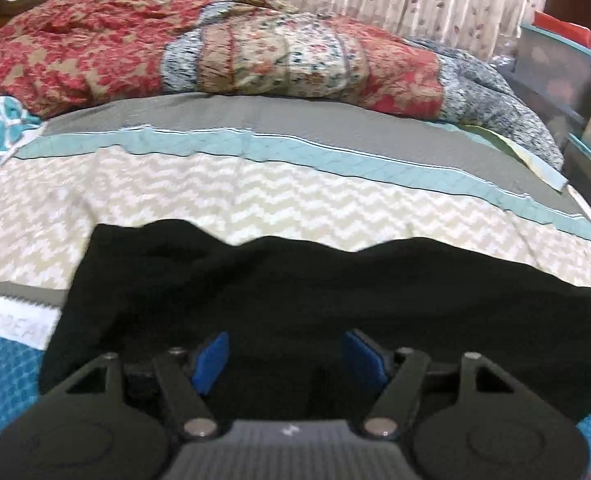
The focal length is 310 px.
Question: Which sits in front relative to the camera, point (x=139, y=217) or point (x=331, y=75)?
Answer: point (x=139, y=217)

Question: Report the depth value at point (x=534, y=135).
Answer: 64.8 centimeters

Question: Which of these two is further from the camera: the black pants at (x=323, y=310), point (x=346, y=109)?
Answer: point (x=346, y=109)

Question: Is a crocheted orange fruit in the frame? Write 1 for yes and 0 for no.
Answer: 0

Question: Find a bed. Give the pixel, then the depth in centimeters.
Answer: (x=241, y=196), 33.9 centimeters

